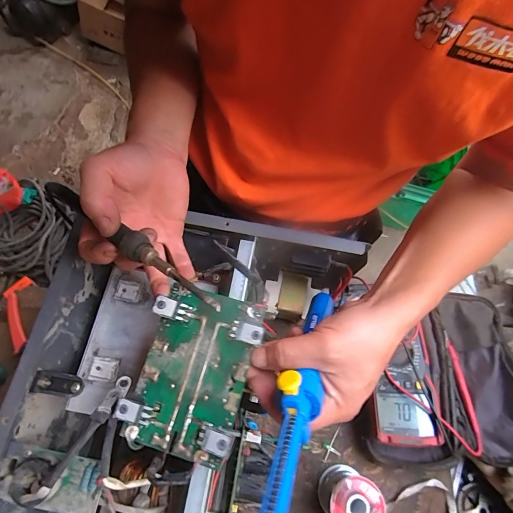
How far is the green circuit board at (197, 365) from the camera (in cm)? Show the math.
Edge pixels: (212, 293), (166, 453)
True span ≈ 13.3 cm
Span in the image = √((212 - 166)² + (453 - 293)²) = 166 px
Focal length ≈ 340 px
Distance from the camera = focal length · true span / span in the image = 340 · 13.3 / 166 = 27.2 cm
